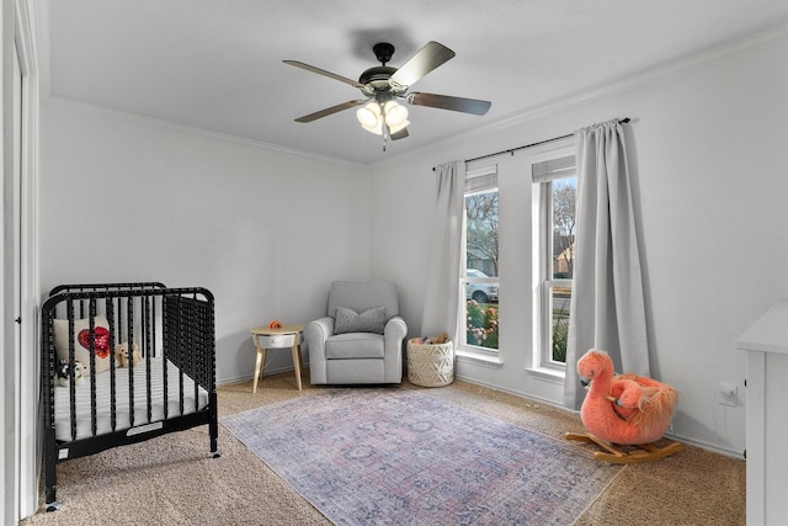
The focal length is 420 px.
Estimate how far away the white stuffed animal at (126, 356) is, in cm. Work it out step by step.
Edge pixels: (115, 356), (142, 356)
Real span ≈ 18.8 cm
Span in pixels = 142 − 115 = 27 px
Distance from the camera = focal length × real span / span in pixels = 420 × 18.8 / 27 = 292.4 cm
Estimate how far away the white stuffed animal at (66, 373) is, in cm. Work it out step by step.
Edge pixels: (56, 376), (88, 376)
Real span ≈ 19.3 cm
Span in pixels = 88 − 56 = 32 px
Distance from the camera = focal length × real span / span in pixels = 420 × 19.3 / 32 = 253.3 cm
